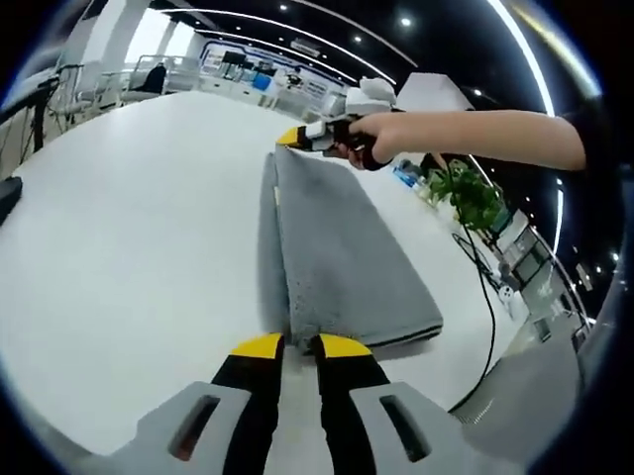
Can you tell how far pixel column 161, row 90 is from the camera?
56.5 in
Pixel column 180, row 131 or pixel column 399, row 139: which one is farther away from the camera?
pixel column 180, row 131
I'd like the distance from the camera to pixel column 326, row 69.
184.6 in
What's the z-distance of pixel column 449, row 353 from the camera?
7.2 in
From the camera's viewpoint, is pixel column 334, row 171 closer in than pixel column 300, row 80? Answer yes or no.
yes
I need the actual distance from pixel column 161, row 90 to pixel column 334, row 171, not the on-screen one.
100.0 in
